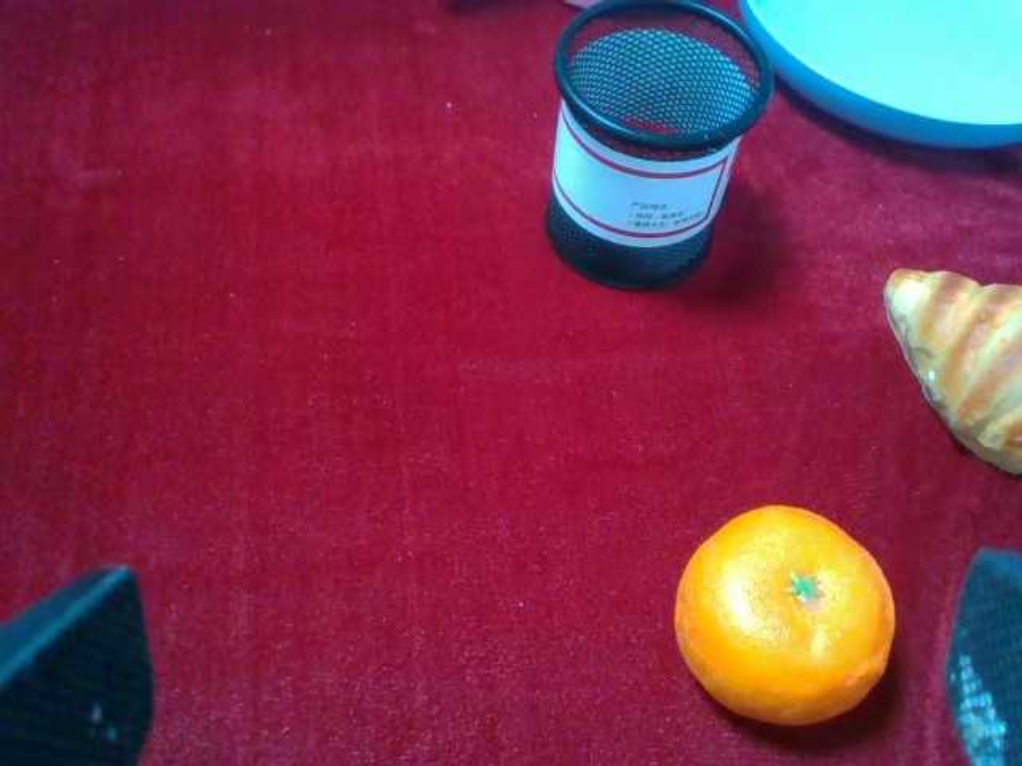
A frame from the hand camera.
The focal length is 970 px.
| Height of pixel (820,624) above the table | 54 mm |
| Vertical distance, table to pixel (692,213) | 45 mm |
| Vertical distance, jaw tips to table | 234 mm |
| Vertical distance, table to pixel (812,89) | 17 mm |
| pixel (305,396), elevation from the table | 0 mm |
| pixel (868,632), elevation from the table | 52 mm |
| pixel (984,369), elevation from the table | 35 mm |
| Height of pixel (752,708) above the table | 30 mm |
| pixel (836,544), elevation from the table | 52 mm |
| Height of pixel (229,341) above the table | 0 mm |
